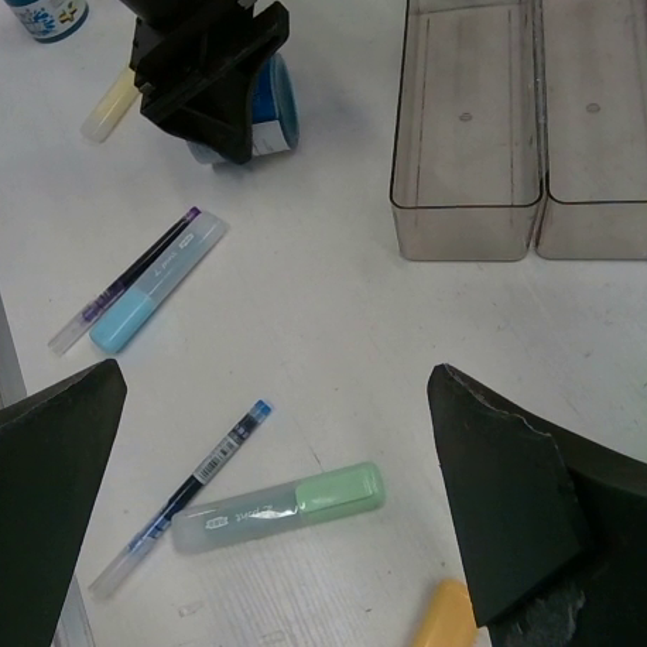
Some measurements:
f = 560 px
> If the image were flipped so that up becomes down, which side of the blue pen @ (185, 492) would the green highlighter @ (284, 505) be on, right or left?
Right
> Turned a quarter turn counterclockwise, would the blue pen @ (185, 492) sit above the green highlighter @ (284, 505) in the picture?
No
